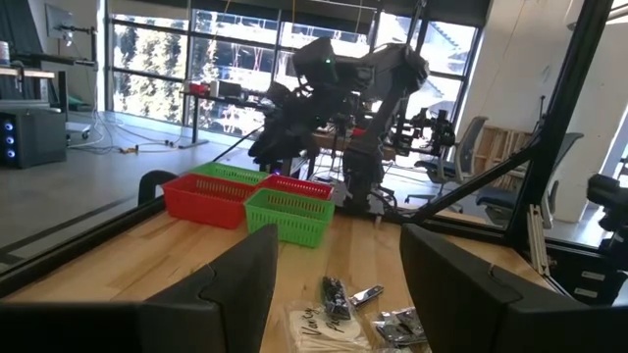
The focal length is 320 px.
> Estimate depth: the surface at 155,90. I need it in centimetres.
Somewhere near 426.8 centimetres.
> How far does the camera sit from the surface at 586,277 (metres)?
That's 0.690 metres.
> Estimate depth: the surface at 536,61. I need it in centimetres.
Approximately 385.6 centimetres.
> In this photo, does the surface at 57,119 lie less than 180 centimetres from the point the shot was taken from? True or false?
False.
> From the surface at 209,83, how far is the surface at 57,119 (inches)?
About 62.3 inches.
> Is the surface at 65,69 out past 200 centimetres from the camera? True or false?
True.
